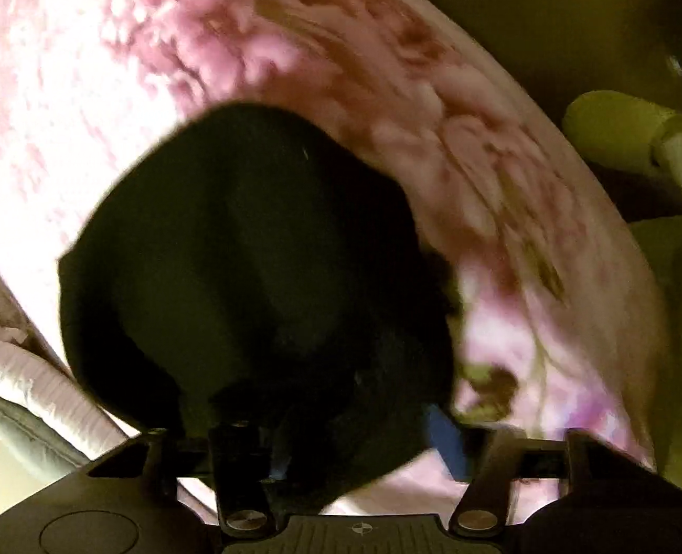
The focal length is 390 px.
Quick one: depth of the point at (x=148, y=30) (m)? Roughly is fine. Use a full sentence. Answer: The point at (x=148, y=30) appears at a camera distance of 0.17 m.
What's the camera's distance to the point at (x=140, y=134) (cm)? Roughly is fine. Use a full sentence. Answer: The camera sees the point at (x=140, y=134) at a depth of 21 cm.
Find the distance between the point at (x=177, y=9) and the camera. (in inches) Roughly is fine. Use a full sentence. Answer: In this image, the depth of the point at (x=177, y=9) is roughly 6 in.
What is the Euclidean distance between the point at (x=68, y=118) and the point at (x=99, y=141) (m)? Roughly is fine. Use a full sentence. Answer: The actual distance between the point at (x=68, y=118) and the point at (x=99, y=141) is close to 0.05 m.
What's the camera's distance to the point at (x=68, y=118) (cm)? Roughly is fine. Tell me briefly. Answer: The point at (x=68, y=118) is at a depth of 24 cm.
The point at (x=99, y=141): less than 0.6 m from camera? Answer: Yes
